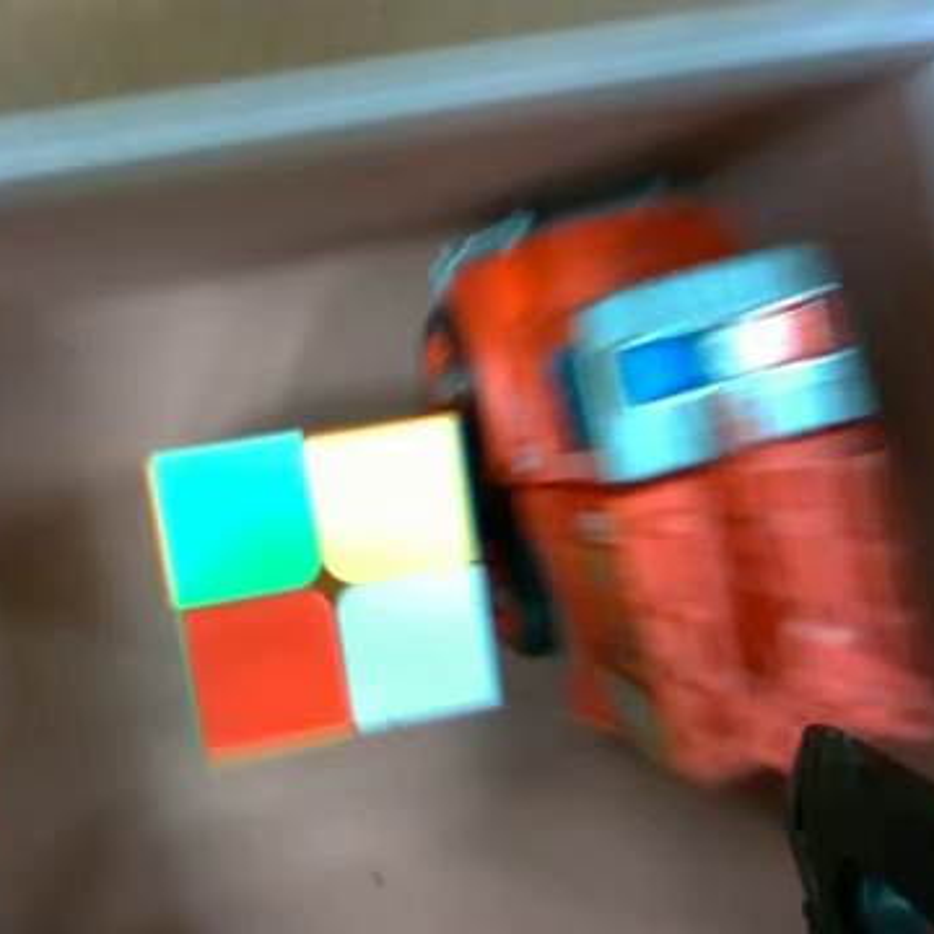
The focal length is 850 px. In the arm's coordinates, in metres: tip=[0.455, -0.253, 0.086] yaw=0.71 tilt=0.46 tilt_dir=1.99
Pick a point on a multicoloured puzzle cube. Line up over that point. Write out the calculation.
Multicoloured puzzle cube: at (315, 527)
Going straight down, the gripper lands at: (353, 697)
Gap right in the picture ≈ -0.006 m
Gap up in the picture ≈ 0.025 m
Picture right, in the arm's axes = (cos(yaw), sin(yaw)) = (cos(0.71), sin(0.71)) = (0.758, 0.652)
Picture up, in the arm's axes = (-sin(yaw), cos(yaw)) = (-0.652, 0.758)
Move = gap right × picture right + gap up × picture up = -0.006 × (0.758, 0.652) + 0.025 × (-0.652, 0.758) = (-0.021, 0.015) m
New position = tip + move = (0.455, -0.253) + (-0.021, 0.015) = (0.434, -0.238) m
Length of the move = √((-0.021)² + 0.015²) = 0.026 m
Lined up already (within 0.02 m)? 0.026 ≥ 0.02, so no
